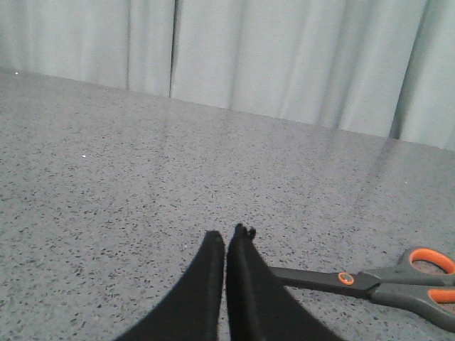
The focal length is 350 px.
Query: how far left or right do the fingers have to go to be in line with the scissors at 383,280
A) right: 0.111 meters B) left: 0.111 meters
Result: A) right: 0.111 meters
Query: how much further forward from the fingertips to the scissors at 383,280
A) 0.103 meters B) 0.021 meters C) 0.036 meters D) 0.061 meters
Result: A) 0.103 meters
